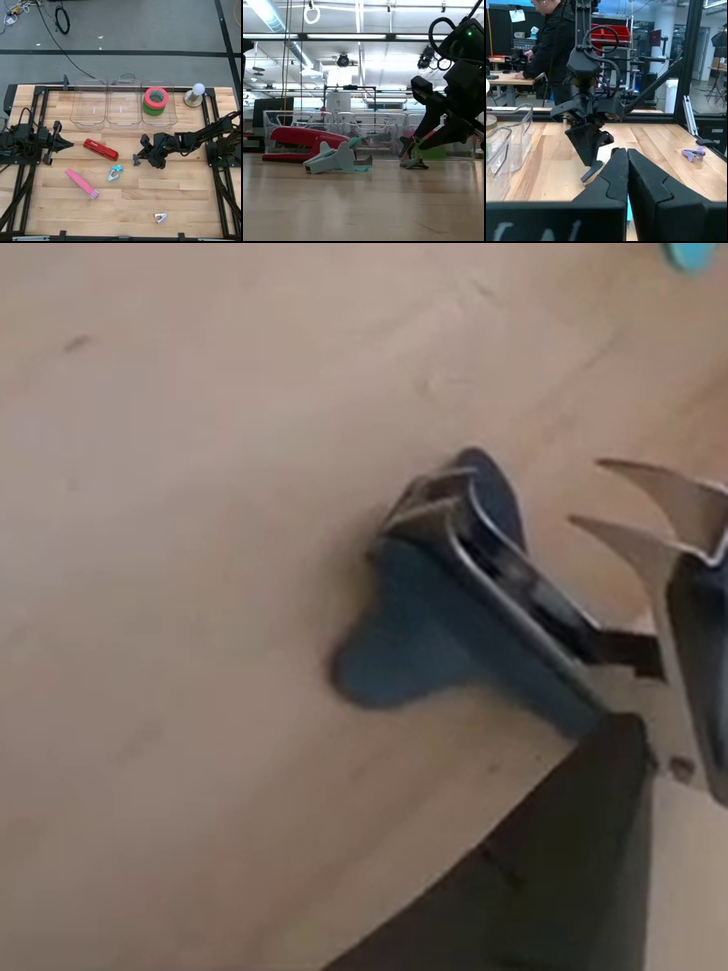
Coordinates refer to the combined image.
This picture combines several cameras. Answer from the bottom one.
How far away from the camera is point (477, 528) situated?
0.123m

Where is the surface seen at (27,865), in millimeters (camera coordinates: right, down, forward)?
(-30, 24, 110)

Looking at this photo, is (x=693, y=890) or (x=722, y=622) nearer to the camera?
(x=722, y=622)

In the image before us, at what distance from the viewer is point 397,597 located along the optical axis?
12.7cm

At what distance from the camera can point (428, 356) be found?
139 millimetres

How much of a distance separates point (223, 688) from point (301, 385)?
0.123 feet

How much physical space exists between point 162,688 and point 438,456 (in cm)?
4.5

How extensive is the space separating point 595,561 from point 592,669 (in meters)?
0.026

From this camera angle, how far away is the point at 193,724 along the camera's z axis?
11.8 centimetres

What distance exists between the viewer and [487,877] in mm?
69

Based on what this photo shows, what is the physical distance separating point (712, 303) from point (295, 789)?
0.104m

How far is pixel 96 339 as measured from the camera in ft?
0.397

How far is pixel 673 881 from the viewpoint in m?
0.141

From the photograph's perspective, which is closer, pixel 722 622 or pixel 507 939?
pixel 507 939

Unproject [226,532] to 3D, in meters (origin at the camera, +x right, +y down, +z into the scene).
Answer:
(-0.014, -0.008, 0.124)

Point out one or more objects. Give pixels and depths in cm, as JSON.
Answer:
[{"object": "dark blue-grey stapler remover", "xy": [487, 603], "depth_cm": 12.2}]

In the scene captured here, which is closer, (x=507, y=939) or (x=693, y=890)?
(x=507, y=939)

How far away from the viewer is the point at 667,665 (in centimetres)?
11.2
